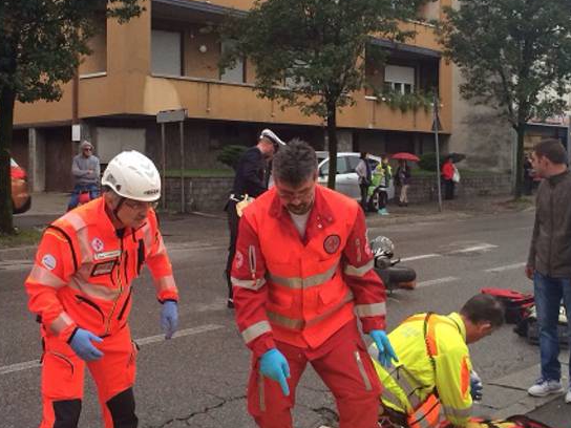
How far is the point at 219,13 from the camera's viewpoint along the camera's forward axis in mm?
24292

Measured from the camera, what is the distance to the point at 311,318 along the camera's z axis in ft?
11.6

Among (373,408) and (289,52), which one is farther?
(289,52)

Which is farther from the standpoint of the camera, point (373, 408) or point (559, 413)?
point (559, 413)

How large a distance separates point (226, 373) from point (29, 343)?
6.33ft

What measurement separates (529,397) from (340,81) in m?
15.8

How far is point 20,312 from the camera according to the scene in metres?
8.36

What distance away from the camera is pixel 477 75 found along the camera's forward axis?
93.2 feet

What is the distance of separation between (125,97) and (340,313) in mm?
19727

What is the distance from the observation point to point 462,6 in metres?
28.3

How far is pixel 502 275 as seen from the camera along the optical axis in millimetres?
11402

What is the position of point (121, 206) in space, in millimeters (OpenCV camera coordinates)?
(-728, -36, 3552)

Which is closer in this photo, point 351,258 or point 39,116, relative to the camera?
point 351,258

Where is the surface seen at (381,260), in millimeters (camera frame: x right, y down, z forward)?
(1089, 526, 9270)

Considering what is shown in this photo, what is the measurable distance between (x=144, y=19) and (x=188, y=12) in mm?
2226

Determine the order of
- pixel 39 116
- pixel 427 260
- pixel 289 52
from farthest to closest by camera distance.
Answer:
pixel 39 116 → pixel 289 52 → pixel 427 260

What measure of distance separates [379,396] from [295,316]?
1.70ft

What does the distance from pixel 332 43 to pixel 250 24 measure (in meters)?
2.27

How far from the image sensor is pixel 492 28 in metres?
27.2

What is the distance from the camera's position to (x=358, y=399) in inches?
139

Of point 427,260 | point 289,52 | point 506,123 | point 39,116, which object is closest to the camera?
point 427,260

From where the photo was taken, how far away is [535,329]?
24.6 feet

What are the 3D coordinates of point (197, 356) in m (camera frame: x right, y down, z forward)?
(-0.73, 1.18, 6.75)
